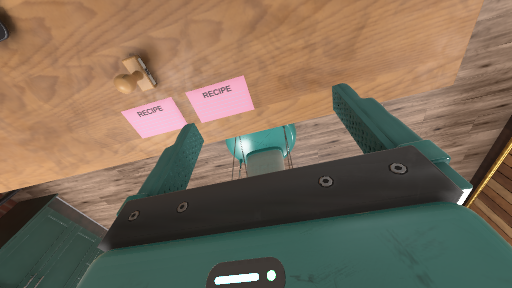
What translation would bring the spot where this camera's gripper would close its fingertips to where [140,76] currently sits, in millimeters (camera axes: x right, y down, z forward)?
(-216, -101, 189)

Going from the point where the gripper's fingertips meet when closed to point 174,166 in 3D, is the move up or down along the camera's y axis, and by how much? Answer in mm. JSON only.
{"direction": "down", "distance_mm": 37}

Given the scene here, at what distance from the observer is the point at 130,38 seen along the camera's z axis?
0.325 m

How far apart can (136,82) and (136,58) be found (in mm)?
48

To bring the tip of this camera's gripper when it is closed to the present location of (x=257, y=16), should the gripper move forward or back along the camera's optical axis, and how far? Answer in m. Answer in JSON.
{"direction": "forward", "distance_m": 0.154}

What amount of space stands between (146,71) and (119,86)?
0.221 ft

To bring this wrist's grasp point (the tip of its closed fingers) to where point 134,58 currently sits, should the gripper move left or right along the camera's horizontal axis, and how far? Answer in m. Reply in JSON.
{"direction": "left", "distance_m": 0.220}

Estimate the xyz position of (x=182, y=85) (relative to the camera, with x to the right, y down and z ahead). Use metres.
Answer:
(-0.149, -0.119, 0.376)

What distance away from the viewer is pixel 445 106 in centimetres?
139.2

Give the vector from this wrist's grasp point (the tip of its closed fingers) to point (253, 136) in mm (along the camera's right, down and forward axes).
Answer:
(-22, -31, 1175)

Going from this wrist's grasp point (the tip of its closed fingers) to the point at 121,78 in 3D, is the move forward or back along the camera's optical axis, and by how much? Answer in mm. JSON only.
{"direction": "forward", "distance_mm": 147}

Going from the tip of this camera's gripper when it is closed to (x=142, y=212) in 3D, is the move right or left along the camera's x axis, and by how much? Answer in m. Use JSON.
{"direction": "left", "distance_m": 0.048}

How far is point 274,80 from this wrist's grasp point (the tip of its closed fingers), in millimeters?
243

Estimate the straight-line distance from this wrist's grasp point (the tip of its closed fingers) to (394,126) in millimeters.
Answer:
90

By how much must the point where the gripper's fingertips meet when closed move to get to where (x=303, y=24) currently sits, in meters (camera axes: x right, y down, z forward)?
(0.075, -0.177, 0.160)

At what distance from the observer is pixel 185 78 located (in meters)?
0.367

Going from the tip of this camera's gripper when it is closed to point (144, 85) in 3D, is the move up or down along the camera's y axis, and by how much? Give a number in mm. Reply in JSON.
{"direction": "up", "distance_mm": 90}

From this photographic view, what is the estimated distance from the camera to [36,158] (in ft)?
1.648

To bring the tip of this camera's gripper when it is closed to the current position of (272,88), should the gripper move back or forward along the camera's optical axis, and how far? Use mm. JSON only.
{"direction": "forward", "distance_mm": 228}
